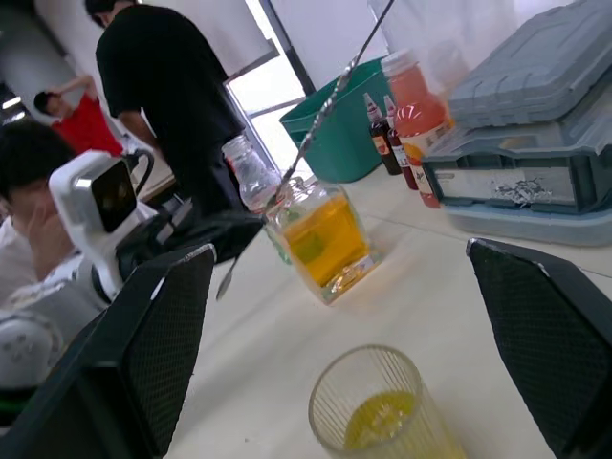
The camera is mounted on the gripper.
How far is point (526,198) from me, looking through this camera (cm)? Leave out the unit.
34.8
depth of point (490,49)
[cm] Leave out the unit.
49.1
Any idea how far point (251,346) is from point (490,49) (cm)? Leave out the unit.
48.8
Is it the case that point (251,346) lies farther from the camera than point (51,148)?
No
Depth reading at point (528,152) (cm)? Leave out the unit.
31.9
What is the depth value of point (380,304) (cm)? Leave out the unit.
39.4
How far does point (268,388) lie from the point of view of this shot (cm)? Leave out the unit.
36.6
